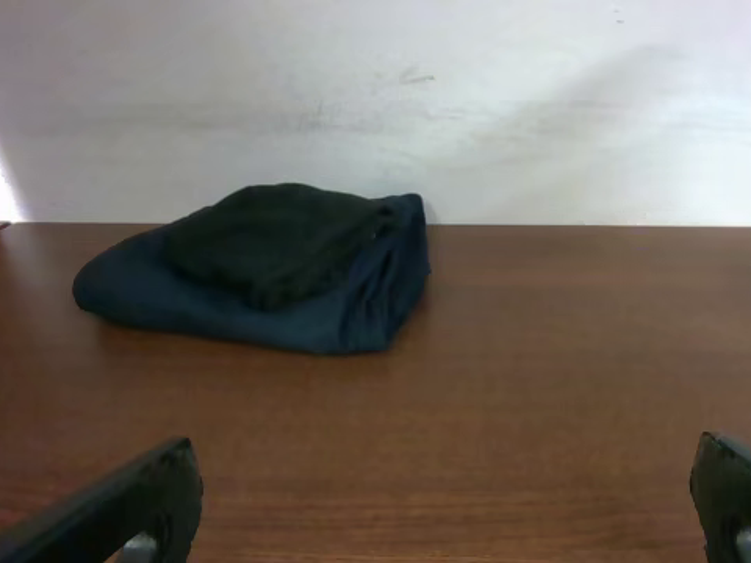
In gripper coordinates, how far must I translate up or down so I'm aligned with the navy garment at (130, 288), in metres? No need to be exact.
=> Move 0.11 m down.
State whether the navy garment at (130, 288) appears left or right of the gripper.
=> Left, that's it.
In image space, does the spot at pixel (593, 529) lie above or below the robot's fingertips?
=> In the photo, the spot at pixel (593, 529) is below the robot's fingertips.
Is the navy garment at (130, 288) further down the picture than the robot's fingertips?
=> No.
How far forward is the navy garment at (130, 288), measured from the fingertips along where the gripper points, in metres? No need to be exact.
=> Estimated 0.29 m.
